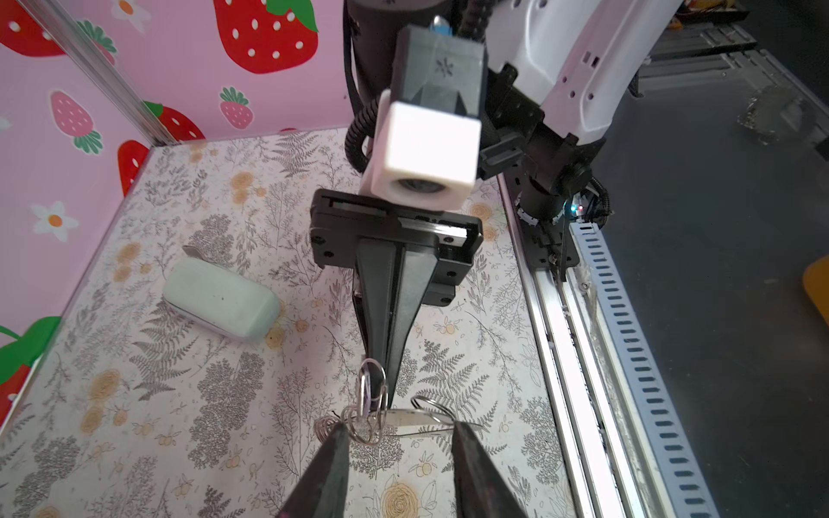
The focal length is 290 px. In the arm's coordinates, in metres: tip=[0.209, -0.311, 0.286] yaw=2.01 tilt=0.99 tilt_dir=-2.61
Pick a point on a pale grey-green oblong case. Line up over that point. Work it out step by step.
Pale grey-green oblong case: at (220, 299)
Spot straight below the gripper: (433, 447)
Error right in the image: about -0.274 m
Error up in the image: about 0.167 m
Image right, in the arm's axes = (cos(yaw), sin(yaw)) = (cos(2.01), sin(2.01)) = (-0.425, 0.905)
Image up, in the arm's axes = (-sin(yaw), cos(yaw)) = (-0.905, -0.425)
Move = error right * image right + error up * image up = -0.274 * (-0.425, 0.905) + 0.167 * (-0.905, -0.425) = (-0.035, -0.319) m
New position = tip + move = (0.209, -0.311) + (-0.035, -0.319) = (0.174, -0.630) m
Distance to move = sqrt((-0.035)^2 + (-0.319)^2) = 0.321 m
Already lined up (within 0.02 m)? 0.321 >= 0.02, so no
